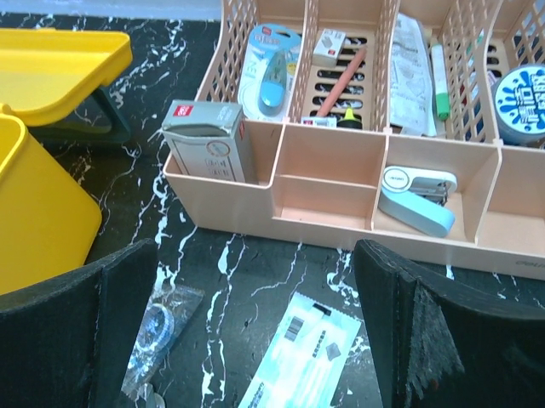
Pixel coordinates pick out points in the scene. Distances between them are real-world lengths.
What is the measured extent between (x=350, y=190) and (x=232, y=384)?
17.8cm

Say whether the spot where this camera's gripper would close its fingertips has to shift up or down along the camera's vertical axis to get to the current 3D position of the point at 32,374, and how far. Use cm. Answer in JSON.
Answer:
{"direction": "down", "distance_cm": 1.8}

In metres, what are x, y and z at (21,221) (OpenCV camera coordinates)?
(-0.178, 0.010, 0.234)

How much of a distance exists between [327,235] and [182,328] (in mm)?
143

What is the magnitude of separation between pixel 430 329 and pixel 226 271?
236mm

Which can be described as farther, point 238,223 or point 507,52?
point 507,52

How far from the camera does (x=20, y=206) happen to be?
23.3cm

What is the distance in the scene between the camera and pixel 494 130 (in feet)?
0.83

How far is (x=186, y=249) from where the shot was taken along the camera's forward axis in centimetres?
31.5

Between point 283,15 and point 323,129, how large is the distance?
0.908 feet

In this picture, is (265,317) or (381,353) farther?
(265,317)

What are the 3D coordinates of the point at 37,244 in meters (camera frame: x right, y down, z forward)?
(-0.178, 0.028, 0.250)

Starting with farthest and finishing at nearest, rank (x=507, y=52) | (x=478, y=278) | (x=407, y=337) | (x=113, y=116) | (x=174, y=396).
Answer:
(x=507, y=52), (x=113, y=116), (x=478, y=278), (x=174, y=396), (x=407, y=337)

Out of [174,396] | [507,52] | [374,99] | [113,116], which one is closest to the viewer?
[174,396]

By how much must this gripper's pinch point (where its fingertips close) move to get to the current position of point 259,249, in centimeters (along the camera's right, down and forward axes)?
(-0.5, 2.2, 16.1)

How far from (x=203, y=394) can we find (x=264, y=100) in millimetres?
282

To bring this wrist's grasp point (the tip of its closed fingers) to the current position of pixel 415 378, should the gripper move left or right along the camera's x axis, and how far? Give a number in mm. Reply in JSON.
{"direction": "right", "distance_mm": 46}

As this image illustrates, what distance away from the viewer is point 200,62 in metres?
0.45

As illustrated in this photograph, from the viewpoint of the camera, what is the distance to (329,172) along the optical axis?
0.30 m

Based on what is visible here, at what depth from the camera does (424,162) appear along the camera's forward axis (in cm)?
27.2

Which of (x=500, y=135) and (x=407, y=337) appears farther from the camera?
(x=500, y=135)

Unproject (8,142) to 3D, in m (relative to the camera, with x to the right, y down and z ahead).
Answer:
(-0.208, -0.051, 0.261)

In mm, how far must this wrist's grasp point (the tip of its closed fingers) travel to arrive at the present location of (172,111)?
141

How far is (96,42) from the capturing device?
349 millimetres

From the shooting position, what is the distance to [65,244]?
282 mm

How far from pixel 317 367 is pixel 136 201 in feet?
0.77

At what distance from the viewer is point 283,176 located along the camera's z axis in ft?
0.90
